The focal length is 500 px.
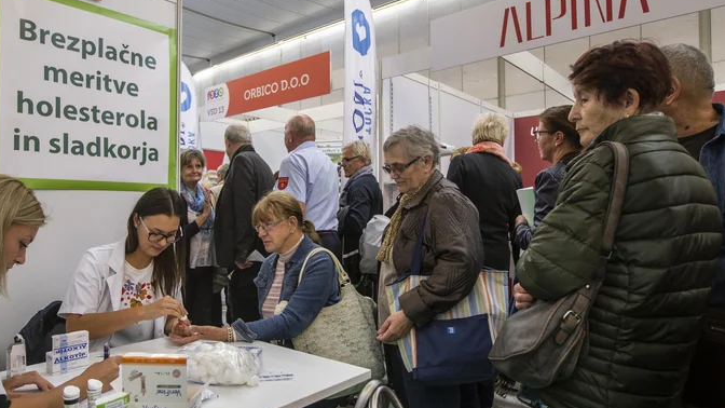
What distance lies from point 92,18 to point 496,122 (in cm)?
206

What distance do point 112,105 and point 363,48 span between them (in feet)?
6.22

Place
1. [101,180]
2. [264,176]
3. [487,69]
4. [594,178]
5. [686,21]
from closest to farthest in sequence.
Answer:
1. [594,178]
2. [101,180]
3. [264,176]
4. [686,21]
5. [487,69]

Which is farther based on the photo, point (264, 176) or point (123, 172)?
point (264, 176)

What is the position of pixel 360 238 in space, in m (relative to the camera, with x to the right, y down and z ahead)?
(-0.01, 0.21, 3.02)

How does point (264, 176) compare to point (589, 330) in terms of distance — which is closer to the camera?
point (589, 330)

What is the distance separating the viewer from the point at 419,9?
8.56m

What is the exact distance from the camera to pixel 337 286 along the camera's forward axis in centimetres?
191

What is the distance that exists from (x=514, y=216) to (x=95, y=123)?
2.18m

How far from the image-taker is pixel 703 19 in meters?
7.18

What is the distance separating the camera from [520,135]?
7.34 meters

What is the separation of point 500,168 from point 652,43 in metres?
1.49

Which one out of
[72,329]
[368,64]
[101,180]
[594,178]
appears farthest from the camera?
[368,64]

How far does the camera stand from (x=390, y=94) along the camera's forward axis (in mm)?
4280

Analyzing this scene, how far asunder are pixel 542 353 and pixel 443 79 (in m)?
9.17

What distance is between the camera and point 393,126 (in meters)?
4.34

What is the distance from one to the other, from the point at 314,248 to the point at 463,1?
23.1 ft

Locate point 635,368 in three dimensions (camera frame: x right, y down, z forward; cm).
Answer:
(57, 35, 106)

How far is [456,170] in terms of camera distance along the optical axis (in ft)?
9.15

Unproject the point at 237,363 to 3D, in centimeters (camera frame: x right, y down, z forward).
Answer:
(-35, 45, 140)

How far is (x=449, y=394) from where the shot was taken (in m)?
1.78

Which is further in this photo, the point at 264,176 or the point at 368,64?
the point at 368,64

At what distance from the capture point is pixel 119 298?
5.90 ft
